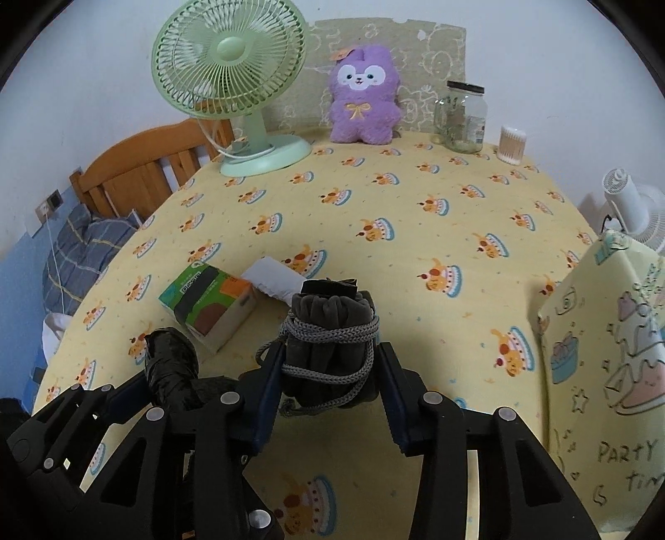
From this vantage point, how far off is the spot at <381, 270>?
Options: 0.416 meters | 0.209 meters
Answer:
0.209 meters
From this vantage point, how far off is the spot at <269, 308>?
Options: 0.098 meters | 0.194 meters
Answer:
0.194 meters
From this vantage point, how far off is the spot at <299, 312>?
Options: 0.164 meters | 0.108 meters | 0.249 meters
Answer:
0.108 meters
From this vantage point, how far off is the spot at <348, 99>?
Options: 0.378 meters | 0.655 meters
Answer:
0.378 meters
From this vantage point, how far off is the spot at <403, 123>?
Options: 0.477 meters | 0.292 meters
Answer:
0.477 meters
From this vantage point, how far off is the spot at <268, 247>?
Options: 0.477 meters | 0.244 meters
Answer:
0.244 meters
